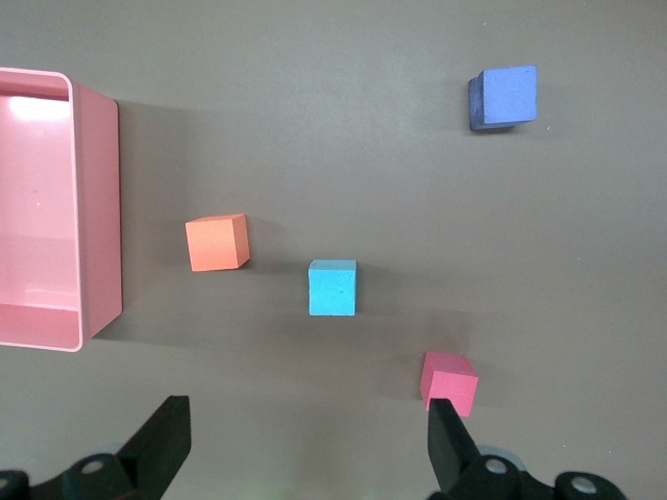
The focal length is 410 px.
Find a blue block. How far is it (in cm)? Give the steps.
Pixel: (503, 93)
Opposite edges: (469, 100), (535, 95)
Apparent size = √((535 - 469)² + (100 - 95)²) = 66 px
Actual size ≈ 7.5 cm
Distance from the camera = focal length · actual size / apparent size = 410 · 7.5 / 66 = 46.6 cm
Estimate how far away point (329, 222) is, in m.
0.55
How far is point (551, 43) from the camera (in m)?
0.49
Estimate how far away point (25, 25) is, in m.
0.52
